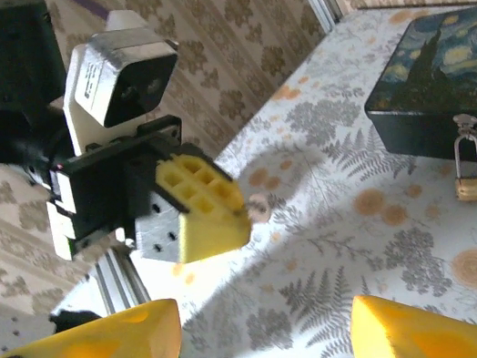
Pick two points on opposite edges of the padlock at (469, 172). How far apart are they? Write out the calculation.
Actual size ≈ 7.2 cm
Endpoints: (467, 133), (472, 200)
Size in the image = sqrt((472 - 467)^2 + (200 - 133)^2) = 67 px
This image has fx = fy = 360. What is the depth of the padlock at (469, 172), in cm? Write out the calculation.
Distance from the camera = focal length * actual size / size in the image = 360 * 7.2 / 67 = 38.7 cm
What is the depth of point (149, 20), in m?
0.654
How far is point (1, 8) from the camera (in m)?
0.194
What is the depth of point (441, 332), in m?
0.071
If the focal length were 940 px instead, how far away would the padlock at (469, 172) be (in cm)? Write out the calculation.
Distance from the camera = focal length * actual size / size in the image = 940 * 7.2 / 67 = 101.0 cm
